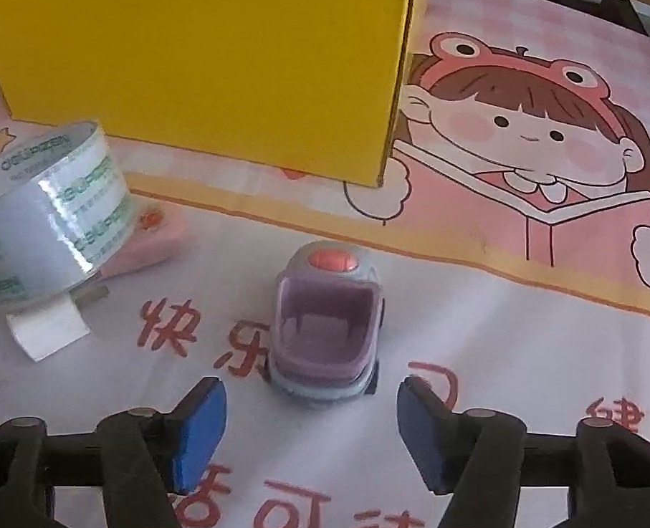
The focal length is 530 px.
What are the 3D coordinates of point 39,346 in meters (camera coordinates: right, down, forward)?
(-0.117, 0.034, 0.195)

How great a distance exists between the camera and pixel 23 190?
0.520 ft

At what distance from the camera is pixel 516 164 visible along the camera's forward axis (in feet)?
0.950

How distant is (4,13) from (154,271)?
165 mm

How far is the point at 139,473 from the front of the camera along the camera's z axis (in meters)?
0.075

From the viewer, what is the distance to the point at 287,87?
230mm

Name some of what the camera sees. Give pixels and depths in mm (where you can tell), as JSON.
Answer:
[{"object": "clear tape roll", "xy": [36, 221]}, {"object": "small white block", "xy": [47, 329], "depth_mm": 192}, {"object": "yellow cardboard box", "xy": [211, 43], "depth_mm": 219}]

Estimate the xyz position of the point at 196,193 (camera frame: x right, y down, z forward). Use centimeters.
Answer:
(-6.5, -3.5, 26.3)

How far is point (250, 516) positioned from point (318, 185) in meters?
0.163

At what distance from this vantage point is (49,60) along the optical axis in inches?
9.70

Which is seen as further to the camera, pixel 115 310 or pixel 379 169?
pixel 379 169

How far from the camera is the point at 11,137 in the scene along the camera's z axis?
286mm

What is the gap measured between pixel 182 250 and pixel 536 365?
0.168m

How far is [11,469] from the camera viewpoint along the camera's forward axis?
0.068 metres

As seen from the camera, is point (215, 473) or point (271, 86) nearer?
point (215, 473)

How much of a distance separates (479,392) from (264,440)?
0.291ft

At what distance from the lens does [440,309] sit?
23.1 centimetres

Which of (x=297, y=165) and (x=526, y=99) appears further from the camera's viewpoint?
(x=526, y=99)
